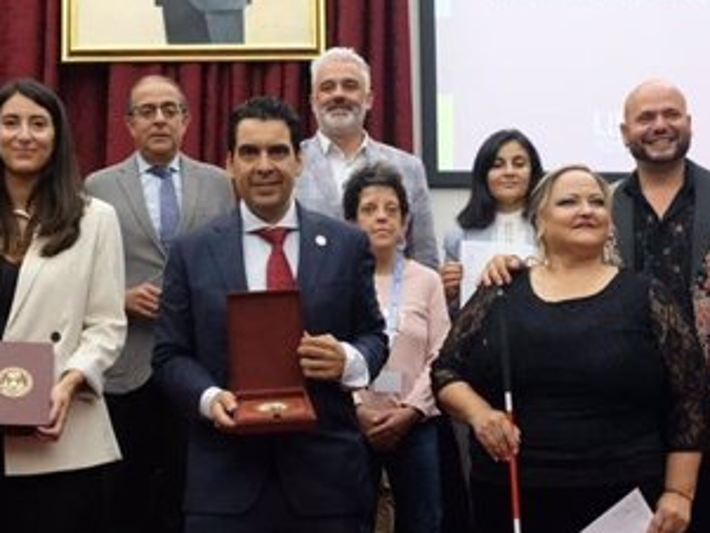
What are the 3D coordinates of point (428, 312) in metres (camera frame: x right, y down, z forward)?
(0.20, 0.13, 3.76)

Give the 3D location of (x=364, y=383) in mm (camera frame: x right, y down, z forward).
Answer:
(19, 244, 2890)

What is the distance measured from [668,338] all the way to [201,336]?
0.99 m

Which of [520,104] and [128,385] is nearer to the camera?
[128,385]

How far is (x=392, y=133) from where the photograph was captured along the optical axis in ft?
19.0

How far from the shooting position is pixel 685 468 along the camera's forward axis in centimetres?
297

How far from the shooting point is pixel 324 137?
4.07 metres

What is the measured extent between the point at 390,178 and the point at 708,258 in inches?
34.9

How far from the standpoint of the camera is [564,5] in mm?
6012

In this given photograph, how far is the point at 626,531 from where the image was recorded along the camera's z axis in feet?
9.63

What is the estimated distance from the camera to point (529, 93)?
5.97 m

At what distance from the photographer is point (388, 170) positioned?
379cm

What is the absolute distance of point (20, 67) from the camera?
5.68 metres

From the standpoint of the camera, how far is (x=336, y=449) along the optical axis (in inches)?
113

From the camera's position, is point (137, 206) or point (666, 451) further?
point (137, 206)

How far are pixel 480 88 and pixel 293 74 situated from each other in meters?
0.81

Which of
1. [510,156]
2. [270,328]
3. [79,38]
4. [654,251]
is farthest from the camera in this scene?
[79,38]

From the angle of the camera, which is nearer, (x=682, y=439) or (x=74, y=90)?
(x=682, y=439)

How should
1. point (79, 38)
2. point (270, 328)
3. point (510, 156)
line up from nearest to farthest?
point (270, 328) < point (510, 156) < point (79, 38)

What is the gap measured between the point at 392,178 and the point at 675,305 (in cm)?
98

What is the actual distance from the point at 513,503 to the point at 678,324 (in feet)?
1.69

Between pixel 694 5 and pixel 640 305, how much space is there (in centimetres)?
341

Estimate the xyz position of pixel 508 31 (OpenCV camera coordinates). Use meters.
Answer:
(0.65, -1.00, 6.00)
